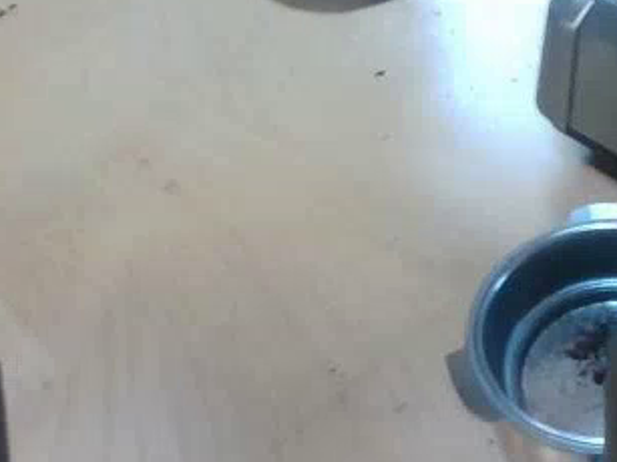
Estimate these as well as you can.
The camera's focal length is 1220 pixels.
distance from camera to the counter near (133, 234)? About 43.0 cm
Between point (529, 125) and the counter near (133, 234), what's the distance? About 14.3 cm
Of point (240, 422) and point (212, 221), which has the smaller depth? Point (240, 422)
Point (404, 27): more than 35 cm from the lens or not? Yep
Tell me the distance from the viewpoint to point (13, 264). About 43.6 cm
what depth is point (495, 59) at About 45.5 cm
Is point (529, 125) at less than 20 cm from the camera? Nope
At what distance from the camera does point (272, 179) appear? About 43.5 cm
